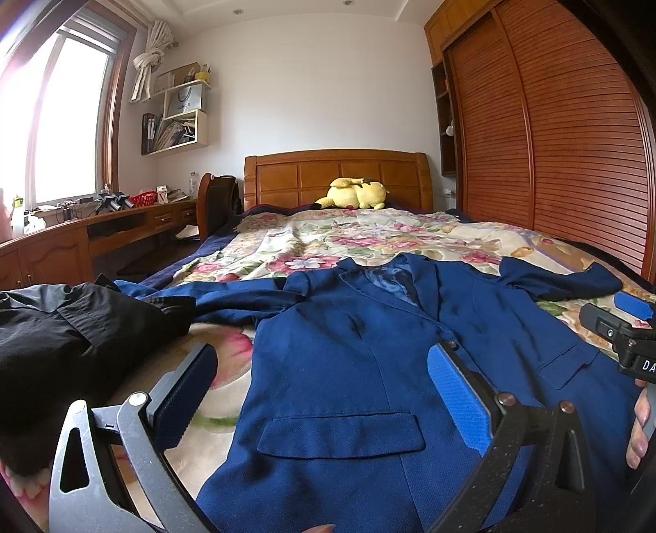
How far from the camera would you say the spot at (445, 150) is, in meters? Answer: 1.729 meters
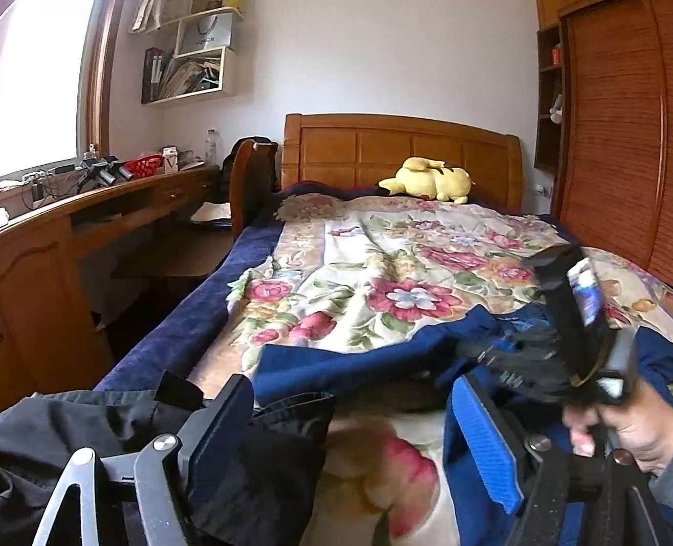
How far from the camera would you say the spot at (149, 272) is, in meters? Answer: 0.960 meters
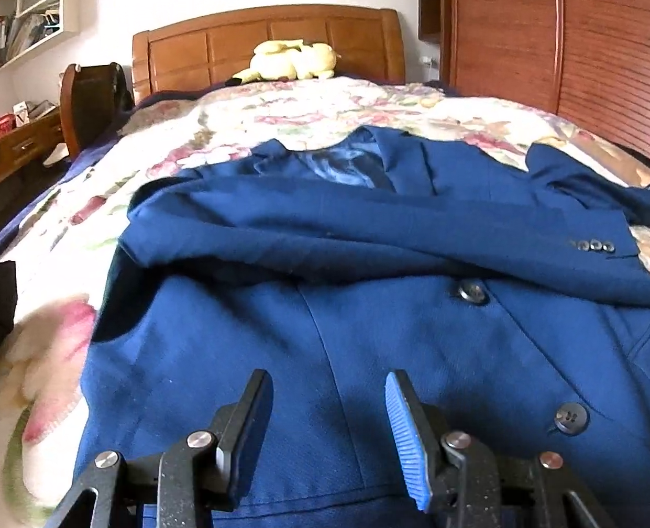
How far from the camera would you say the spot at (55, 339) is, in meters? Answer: 0.173 meters
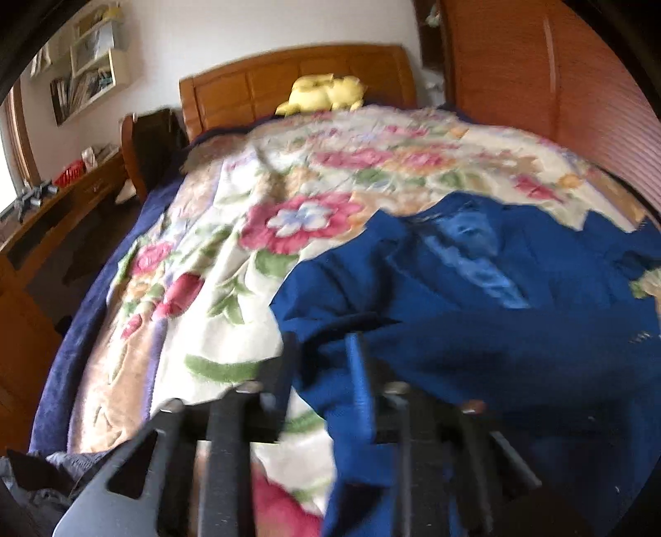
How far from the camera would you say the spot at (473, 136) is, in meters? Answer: 0.681 meters
